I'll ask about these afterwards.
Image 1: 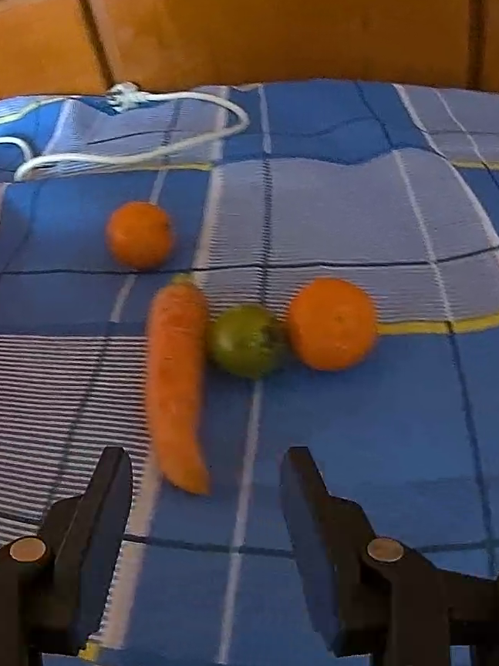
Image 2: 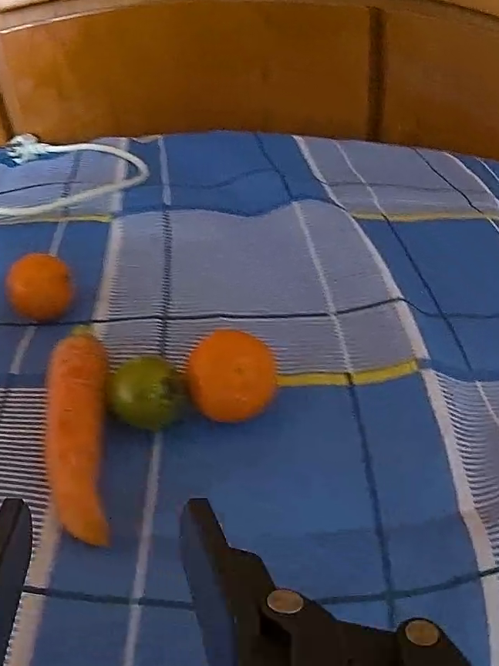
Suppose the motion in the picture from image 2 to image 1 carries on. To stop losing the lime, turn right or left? right
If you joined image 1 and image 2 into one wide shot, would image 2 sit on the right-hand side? yes
